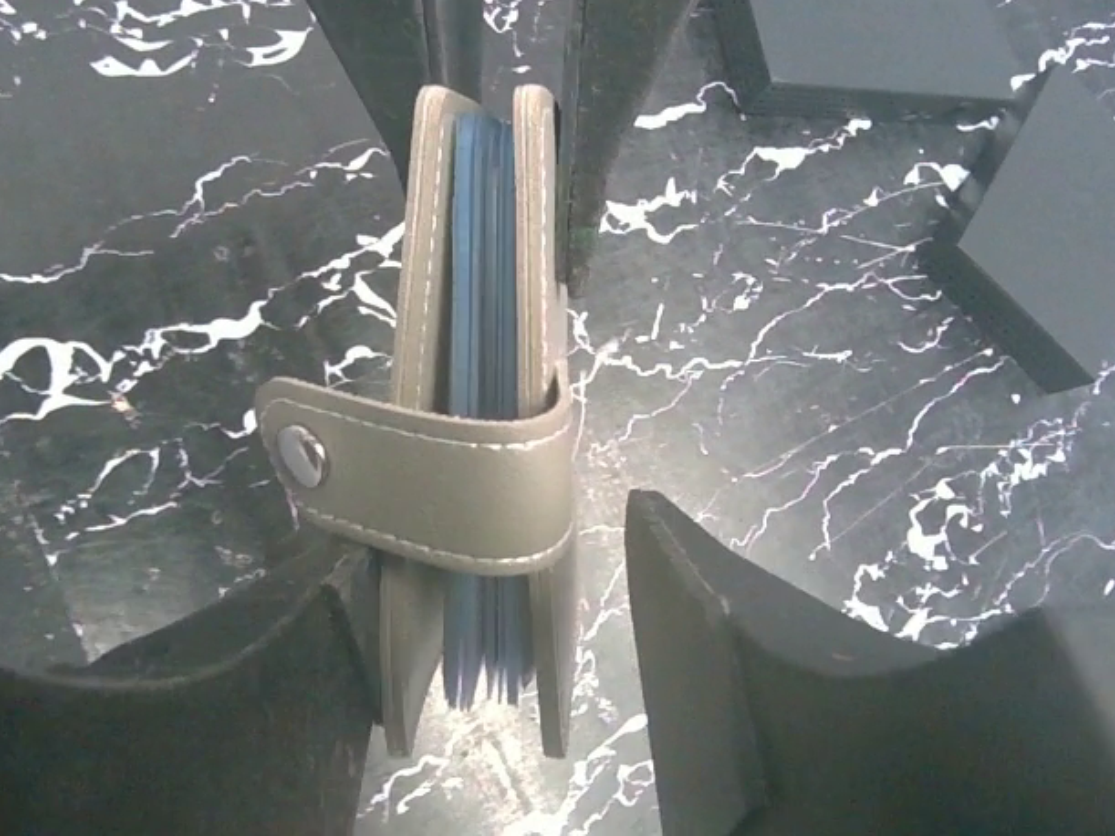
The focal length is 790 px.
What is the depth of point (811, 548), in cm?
33.3
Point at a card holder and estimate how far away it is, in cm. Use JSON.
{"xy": [442, 488], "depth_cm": 9.8}
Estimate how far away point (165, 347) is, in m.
0.267
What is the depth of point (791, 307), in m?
0.360
